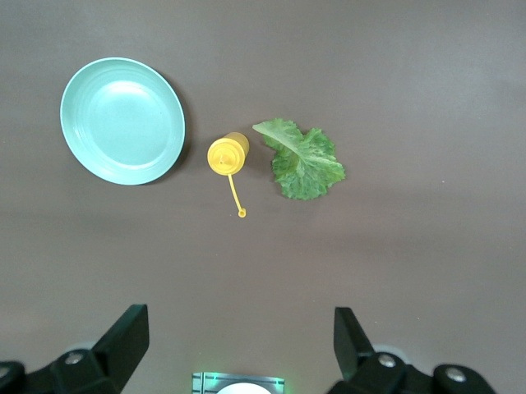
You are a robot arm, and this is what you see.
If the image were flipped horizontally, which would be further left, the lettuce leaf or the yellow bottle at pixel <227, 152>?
the lettuce leaf
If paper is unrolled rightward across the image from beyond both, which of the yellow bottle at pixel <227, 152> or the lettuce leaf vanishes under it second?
the lettuce leaf
